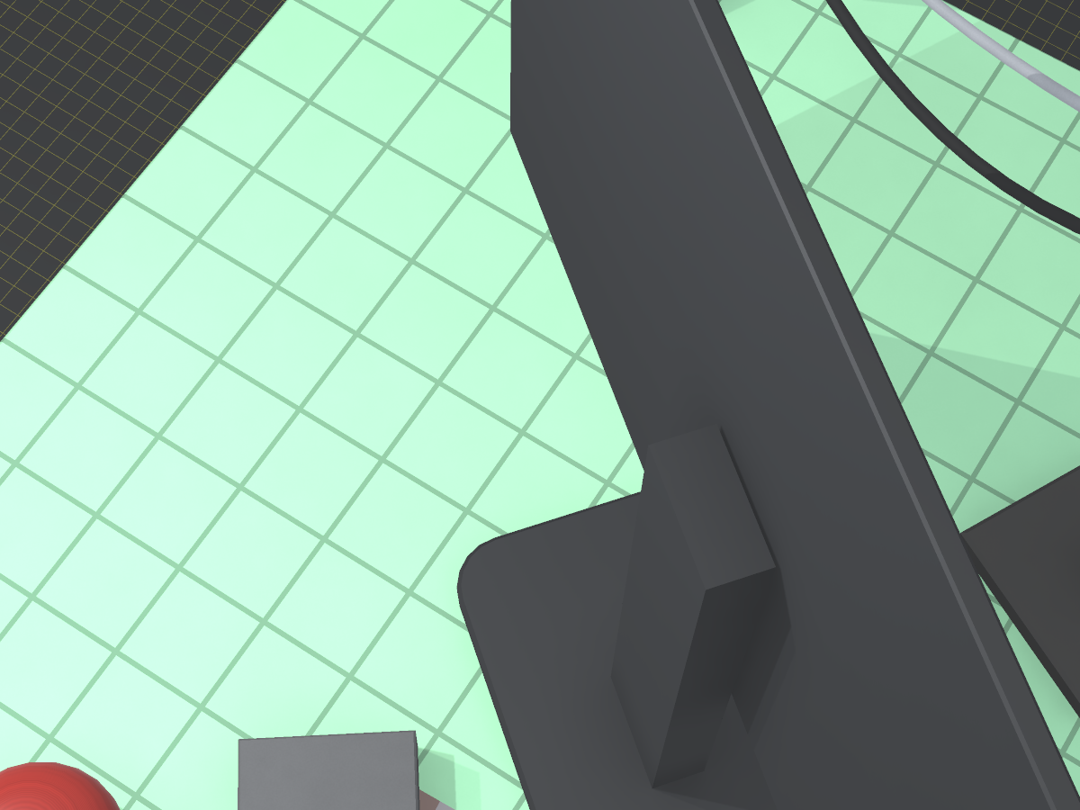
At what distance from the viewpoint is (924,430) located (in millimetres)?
1019

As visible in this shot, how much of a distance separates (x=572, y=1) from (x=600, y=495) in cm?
32.3

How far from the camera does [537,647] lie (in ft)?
3.146

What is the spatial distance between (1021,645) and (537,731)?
23.2 centimetres

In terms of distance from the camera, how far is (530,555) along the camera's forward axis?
0.977 m

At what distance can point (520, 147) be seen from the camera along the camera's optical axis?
0.925 meters

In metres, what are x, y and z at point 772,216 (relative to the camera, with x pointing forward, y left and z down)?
(0.579, -0.065, -0.053)

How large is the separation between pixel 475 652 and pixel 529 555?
0.052 m

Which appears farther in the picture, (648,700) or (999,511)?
(999,511)

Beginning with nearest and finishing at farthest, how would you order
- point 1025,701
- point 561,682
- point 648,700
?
point 1025,701 → point 648,700 → point 561,682

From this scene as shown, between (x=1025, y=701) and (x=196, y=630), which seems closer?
(x=1025, y=701)

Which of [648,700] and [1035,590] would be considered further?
[1035,590]

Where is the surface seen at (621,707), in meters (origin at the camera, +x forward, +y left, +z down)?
(0.948, -0.037, 0.138)

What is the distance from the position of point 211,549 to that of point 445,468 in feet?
0.389

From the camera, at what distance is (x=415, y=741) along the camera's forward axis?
0.921 metres

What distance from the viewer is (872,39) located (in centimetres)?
111.3

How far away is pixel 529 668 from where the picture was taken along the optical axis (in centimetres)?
95.5

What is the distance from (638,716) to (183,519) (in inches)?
9.61

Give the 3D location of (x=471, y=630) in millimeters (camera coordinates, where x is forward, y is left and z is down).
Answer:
(963, 32, 105)

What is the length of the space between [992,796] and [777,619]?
18.1cm

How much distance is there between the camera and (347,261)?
105.2 centimetres

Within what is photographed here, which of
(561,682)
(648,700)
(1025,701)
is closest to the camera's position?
(1025,701)

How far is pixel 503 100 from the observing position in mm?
1093
